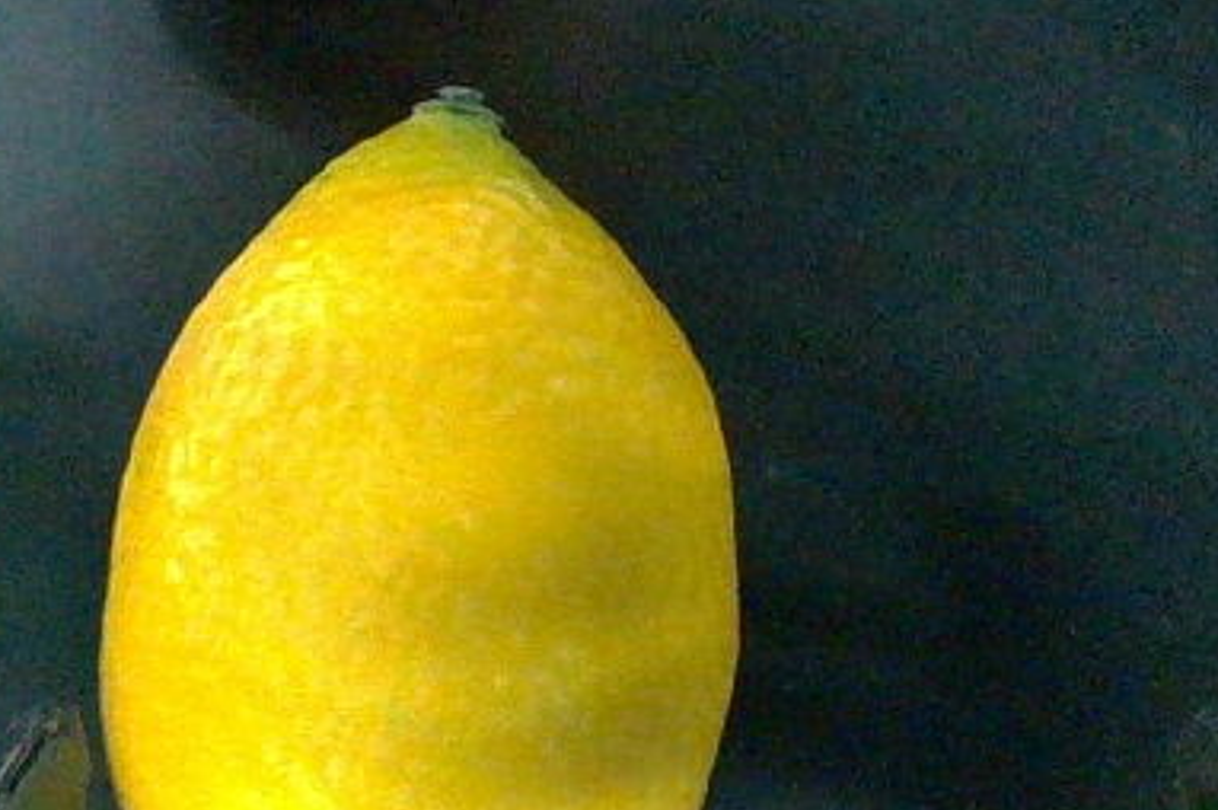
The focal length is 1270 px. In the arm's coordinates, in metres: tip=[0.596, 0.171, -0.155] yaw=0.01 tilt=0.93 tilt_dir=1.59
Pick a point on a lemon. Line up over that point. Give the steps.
Lemon: at (425, 588)
Where the gripper would land: (611, 769)
Offset right in the image ≈ -0.015 m
Offset up in the image ≈ 0.013 m
Image right, in the arm's axes = (cos(yaw), sin(yaw)) = (cos(0.01), sin(0.01)) = (1.000, 0.010)
Image up, in the arm's axes = (-sin(yaw), cos(yaw)) = (-0.010, 1.000)
Move = offset right × image right + offset up × image up = -0.015 × (1.000, 0.010) + 0.013 × (-0.010, 1.000) = (-0.015, 0.013) m
Target = tip + move = (0.596, 0.171) + (-0.015, 0.013) = (0.581, 0.184) m
Length of the move = √((-0.015)² + 0.013²) = 0.01985 m
Lined up already (within 0.02 m)? 0.01985 < 0.02, so yes
